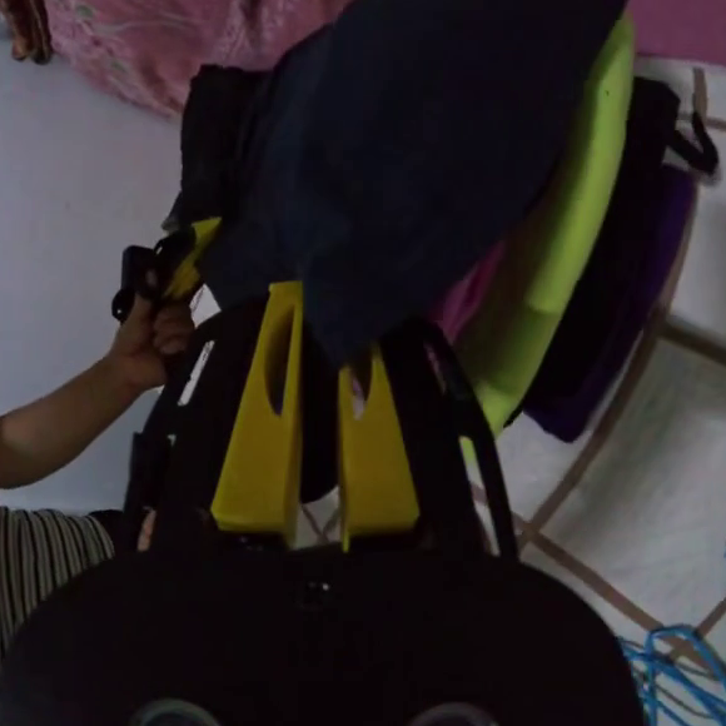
Let me know whether the spot at pixel x=160, y=147 is farther from the camera than 80 centimeters. (Y/N)
Answer: Y.
please estimate depth for the spot at pixel x=76, y=296
(in cm)
Answer: Approximately 110.9 centimeters.
Estimate the distance from the camera to the spot at pixel x=73, y=162. (in cm)
Answer: Approximately 90.8 centimeters.
Estimate depth: the spot at pixel x=44, y=253. (in cm)
Answer: Approximately 97.7 centimeters.
From the camera, how far is the spot at pixel x=61, y=289? (in cm)
Answer: Approximately 106.5 centimeters.
Where along the depth axis is the spot at pixel x=34, y=238, counting from the camera? (in cm)
Answer: Approximately 93.3 centimeters.
